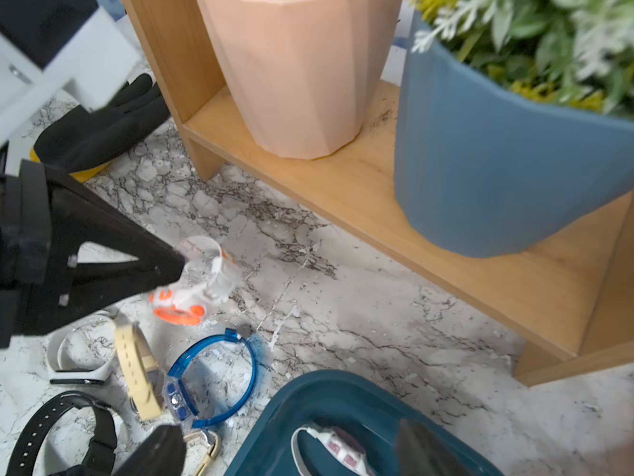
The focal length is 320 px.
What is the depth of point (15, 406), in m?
0.283
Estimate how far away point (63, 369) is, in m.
0.294
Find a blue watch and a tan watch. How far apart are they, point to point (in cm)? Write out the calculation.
Blue watch: pixel (178, 398), depth ≈ 23.8 cm
Tan watch: pixel (133, 351), depth ≈ 22.3 cm
Offset across the image ≈ 4.6 cm
Depth offset = 23.8 - 22.3 = 1.5 cm
Straight-line distance = √(offset across the image² + depth offset²) = √(4.6² + 1.5²) = 4.8 cm
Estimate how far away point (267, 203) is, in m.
0.354
